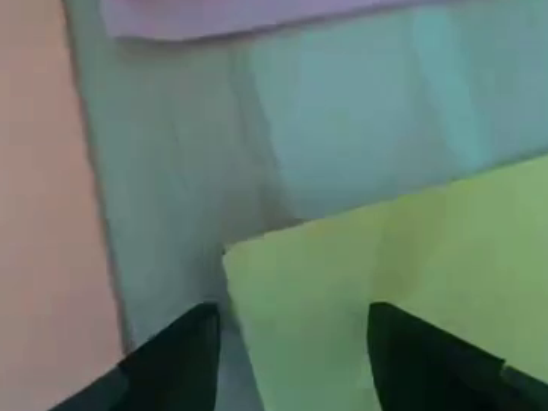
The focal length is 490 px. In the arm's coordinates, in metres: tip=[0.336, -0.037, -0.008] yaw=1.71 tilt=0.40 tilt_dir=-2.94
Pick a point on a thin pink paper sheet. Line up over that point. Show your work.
Thin pink paper sheet: at (163, 8)
Where the gripper would land: (299, 333)
Gap right in the picture ≈ -0.031 m
Gap up in the picture ≈ 0.075 m
Picture right, in the arm's axes = (cos(yaw), sin(yaw)) = (cos(1.71), sin(1.71)) = (-0.139, 0.990)
Picture up, in the arm's axes = (-sin(yaw), cos(yaw)) = (-0.990, -0.139)
Move = gap right × picture right + gap up × picture up = -0.031 × (-0.139, 0.990) + 0.075 × (-0.990, -0.139) = (-0.070, -0.041) m
Target = tip + move = (0.336, -0.037) + (-0.070, -0.041) = (0.266, -0.078) m
Length of the move = √((-0.070)² + (-0.041)²) = 0.081 m
Lined up before moving (within 0.02 m)? 0.081 ≥ 0.02, so no
